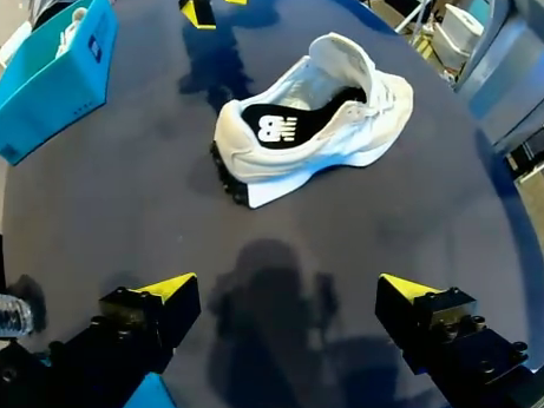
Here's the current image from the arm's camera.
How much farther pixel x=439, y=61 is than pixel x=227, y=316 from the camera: 1216 millimetres.
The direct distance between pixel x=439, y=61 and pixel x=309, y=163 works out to 2132 millimetres.
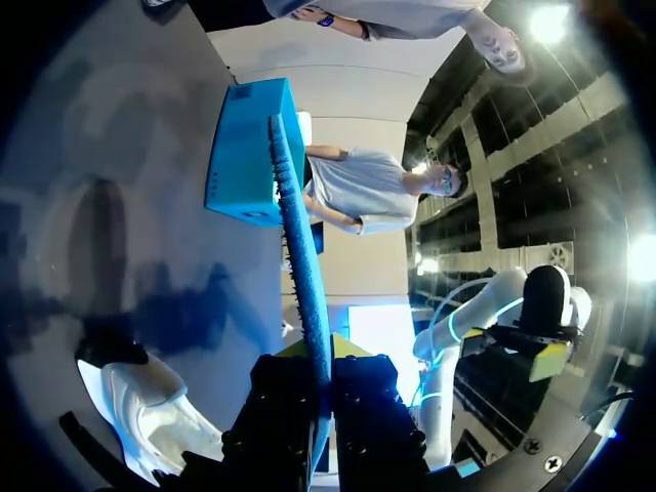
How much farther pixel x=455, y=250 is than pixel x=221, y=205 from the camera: 4079 millimetres.
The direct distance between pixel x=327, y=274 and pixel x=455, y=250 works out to 3667 millimetres.
